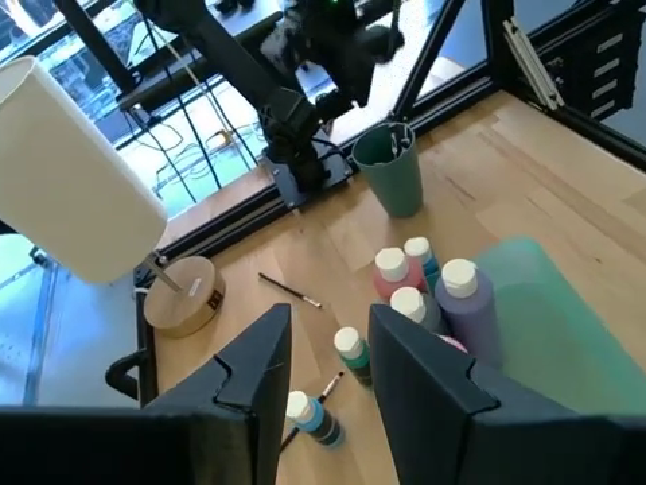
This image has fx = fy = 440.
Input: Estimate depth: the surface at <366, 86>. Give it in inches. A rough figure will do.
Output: 20 in from the camera.
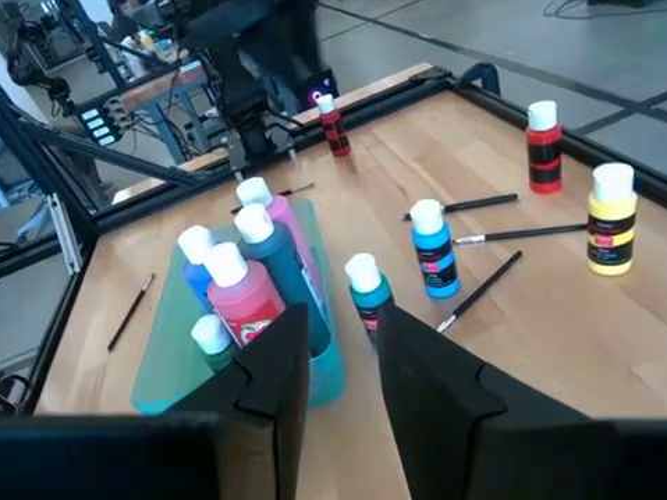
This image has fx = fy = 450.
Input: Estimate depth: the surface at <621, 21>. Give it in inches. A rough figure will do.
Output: 114 in from the camera.
